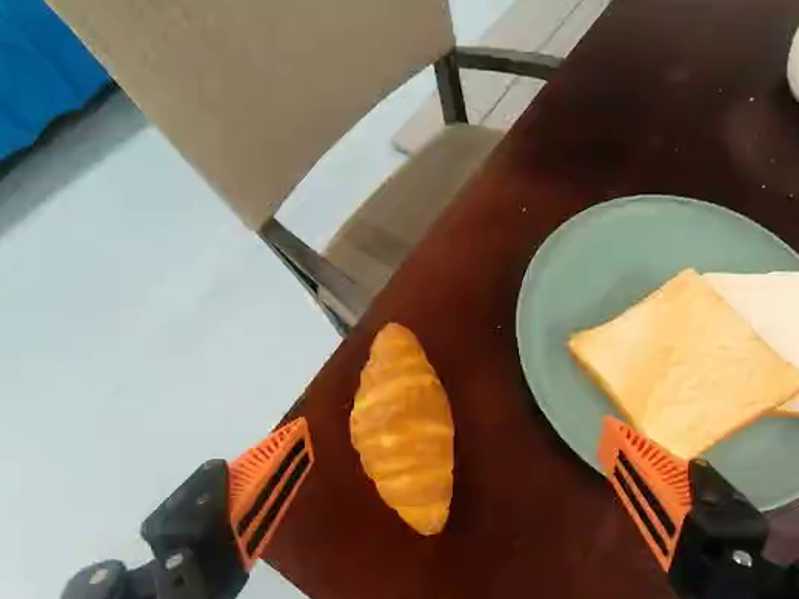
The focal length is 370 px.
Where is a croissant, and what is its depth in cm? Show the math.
Pixel: (401, 413)
Edge pixels: (401, 325), (401, 516)
Apparent size = 516 − 325 = 191 px
Actual size ≈ 13.0 cm
Distance = focal length × actual size / apparent size = 370 × 13.0 / 191 = 25.2 cm
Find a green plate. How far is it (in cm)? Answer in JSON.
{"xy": [622, 245], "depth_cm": 31.7}
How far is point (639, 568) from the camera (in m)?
0.24
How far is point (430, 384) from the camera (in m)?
0.25
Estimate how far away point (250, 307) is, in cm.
110.7
